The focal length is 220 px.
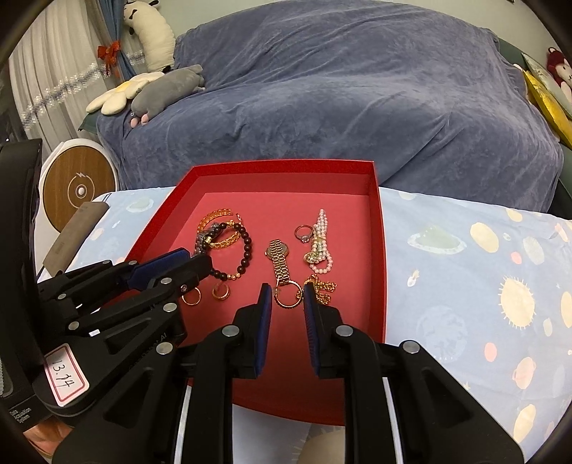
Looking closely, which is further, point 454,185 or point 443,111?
point 454,185

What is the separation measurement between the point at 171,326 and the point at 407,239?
0.217 m

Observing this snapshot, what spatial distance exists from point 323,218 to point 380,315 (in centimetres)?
11.7

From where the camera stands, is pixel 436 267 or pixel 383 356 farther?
pixel 436 267

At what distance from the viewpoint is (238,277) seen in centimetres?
21.0

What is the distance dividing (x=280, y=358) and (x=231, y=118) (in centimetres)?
73.2

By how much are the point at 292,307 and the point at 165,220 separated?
183 millimetres

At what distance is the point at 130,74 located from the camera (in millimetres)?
966

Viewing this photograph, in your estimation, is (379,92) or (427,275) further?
(379,92)

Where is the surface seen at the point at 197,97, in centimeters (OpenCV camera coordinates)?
(-41.6, -62.8, 83.0)

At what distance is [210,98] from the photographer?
2.502ft

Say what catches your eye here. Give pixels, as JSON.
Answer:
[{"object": "larger gold hoop", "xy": [287, 296]}]

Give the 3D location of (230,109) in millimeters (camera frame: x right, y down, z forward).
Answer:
(-197, -428, 670)

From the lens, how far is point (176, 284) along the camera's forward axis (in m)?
0.113

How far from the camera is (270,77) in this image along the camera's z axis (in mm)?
820

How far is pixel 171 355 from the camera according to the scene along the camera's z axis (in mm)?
60

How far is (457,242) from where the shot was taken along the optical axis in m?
0.189

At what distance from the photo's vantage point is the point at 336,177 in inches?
9.77
